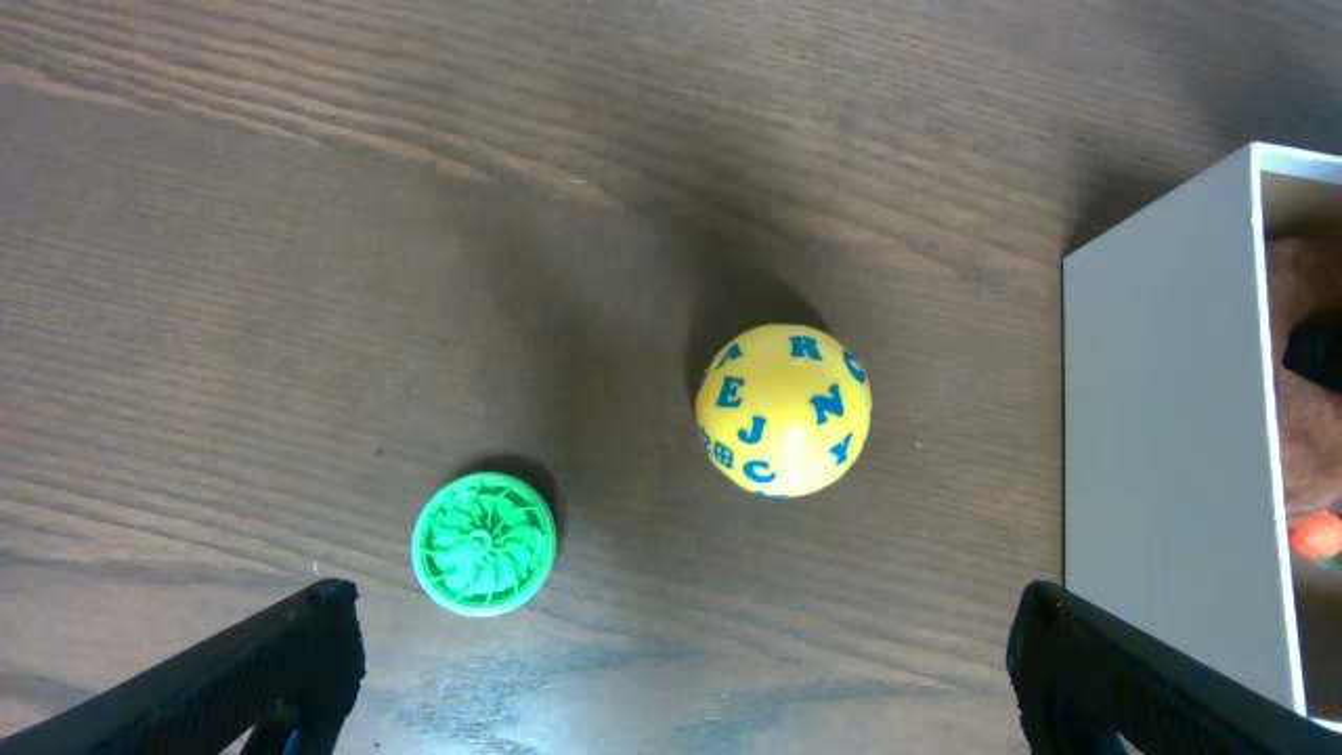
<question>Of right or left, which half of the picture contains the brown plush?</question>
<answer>Right.</answer>
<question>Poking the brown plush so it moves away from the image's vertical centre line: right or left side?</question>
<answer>Left.</answer>
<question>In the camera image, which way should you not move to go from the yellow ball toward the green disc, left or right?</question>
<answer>Right.</answer>
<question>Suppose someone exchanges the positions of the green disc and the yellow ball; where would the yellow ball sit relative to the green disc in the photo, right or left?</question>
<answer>Left.</answer>
